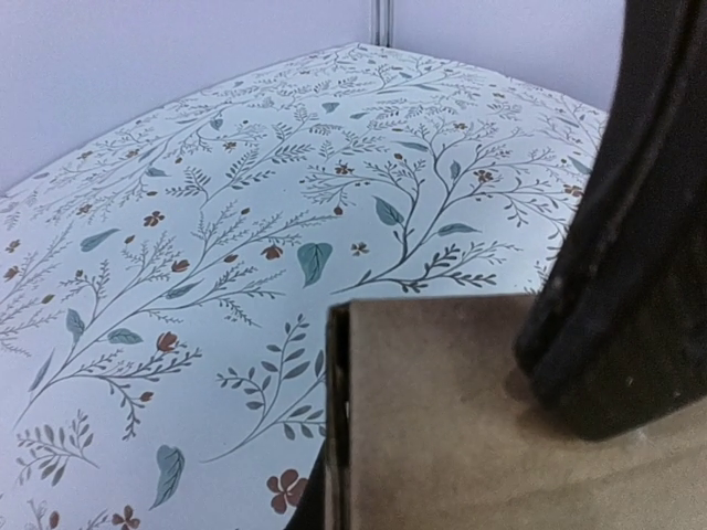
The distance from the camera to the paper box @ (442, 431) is 4.0 cm.
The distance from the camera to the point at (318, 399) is 14.8 cm.
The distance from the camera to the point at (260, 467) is 12.6 cm.
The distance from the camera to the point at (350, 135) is 31.7 cm.
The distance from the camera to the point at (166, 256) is 21.2 cm.
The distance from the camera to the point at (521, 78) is 50.7 cm.
